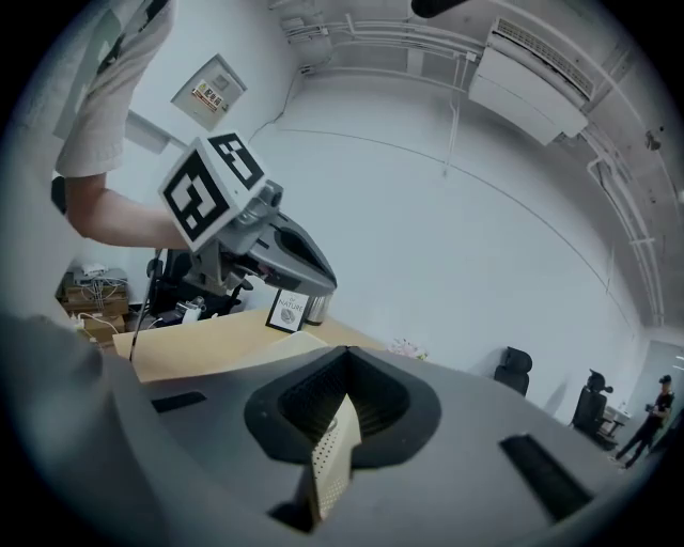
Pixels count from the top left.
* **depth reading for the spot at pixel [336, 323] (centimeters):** 105
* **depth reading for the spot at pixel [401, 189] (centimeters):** 105
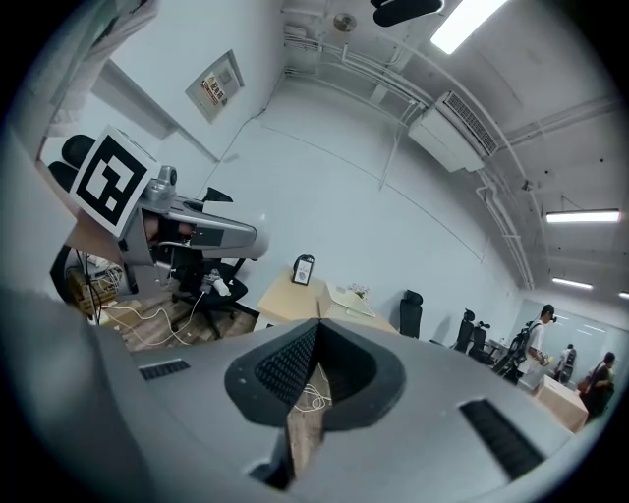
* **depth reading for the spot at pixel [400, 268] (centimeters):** 179
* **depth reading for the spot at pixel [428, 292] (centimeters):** 188
